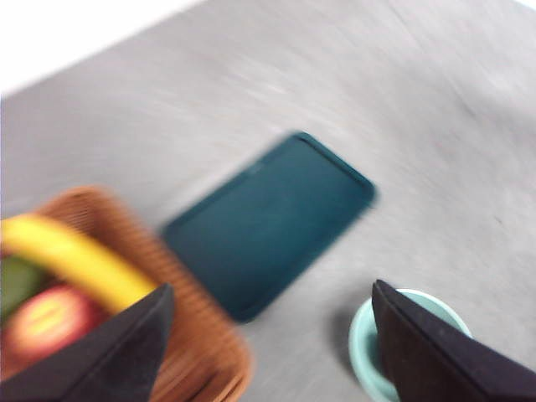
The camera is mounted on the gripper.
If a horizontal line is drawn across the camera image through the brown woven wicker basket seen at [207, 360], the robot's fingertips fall above it.
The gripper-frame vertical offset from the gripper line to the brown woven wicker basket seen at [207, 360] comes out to 22.3 cm down.
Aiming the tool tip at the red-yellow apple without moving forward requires 20.0 cm left and 15.2 cm down.
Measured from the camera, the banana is 39.7 cm away.
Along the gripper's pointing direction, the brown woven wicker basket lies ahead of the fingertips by 20.9 cm.
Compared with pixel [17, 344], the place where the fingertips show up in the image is higher.
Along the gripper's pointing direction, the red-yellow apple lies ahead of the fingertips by 18.8 cm.
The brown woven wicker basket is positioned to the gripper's left.
